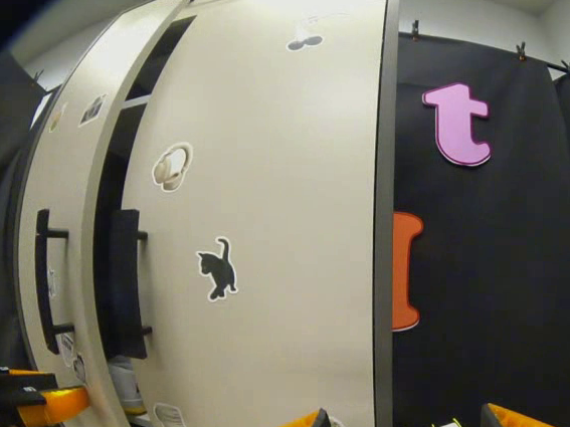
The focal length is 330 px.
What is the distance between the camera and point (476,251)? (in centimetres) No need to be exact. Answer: around 58 cm
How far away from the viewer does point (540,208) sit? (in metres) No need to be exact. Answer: around 0.57 m
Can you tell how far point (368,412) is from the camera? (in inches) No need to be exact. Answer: around 9 in
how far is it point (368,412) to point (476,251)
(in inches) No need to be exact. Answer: around 19 in
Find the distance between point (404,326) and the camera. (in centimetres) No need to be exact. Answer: around 56 cm
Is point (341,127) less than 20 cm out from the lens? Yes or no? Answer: no
